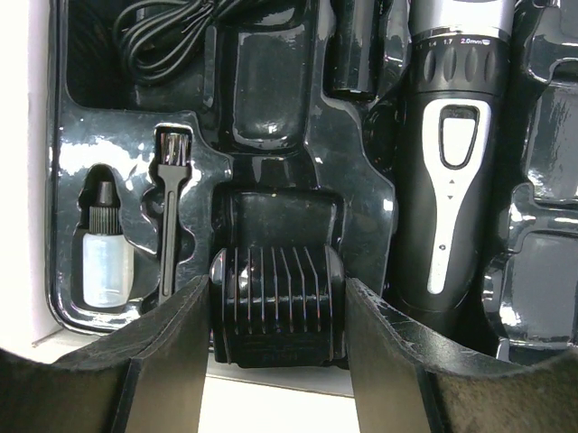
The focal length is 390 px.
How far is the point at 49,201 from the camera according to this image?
16.0cm

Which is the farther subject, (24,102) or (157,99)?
(157,99)

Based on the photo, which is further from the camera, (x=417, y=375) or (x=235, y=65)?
(x=235, y=65)

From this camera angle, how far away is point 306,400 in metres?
0.149

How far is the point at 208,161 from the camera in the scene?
156 millimetres

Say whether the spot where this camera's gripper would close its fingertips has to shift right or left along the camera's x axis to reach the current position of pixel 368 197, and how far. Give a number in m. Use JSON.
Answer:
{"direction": "right", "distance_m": 0.033}

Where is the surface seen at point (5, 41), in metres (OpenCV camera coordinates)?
(-0.111, -0.068, 0.151)

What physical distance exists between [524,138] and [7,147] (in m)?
0.203

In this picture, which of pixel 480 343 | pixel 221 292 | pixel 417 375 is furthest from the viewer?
pixel 480 343

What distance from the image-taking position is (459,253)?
0.502 feet

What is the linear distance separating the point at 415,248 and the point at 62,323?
151 mm

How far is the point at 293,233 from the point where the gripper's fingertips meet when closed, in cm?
2.8

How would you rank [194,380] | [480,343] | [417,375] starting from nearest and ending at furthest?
[417,375]
[194,380]
[480,343]

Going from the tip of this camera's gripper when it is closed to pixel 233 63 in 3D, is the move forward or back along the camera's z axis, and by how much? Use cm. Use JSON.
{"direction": "forward", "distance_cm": 3.2}

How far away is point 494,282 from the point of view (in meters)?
0.156

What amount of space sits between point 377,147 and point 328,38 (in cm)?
4.6

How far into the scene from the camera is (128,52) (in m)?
0.177

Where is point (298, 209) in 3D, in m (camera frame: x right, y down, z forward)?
(0.004, -0.003, 0.164)

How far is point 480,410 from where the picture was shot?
0.048 meters

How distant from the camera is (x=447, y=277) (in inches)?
6.13

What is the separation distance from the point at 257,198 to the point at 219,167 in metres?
0.021

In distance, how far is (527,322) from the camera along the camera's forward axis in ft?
0.502

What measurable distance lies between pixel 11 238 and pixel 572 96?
0.745 ft

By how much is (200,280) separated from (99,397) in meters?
0.082

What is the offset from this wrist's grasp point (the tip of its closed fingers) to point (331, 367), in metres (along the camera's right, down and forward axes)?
(0.021, 0.033, 0.011)

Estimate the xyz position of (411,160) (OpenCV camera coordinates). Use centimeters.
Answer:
(4.7, -2.2, 15.2)

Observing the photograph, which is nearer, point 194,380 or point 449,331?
point 194,380
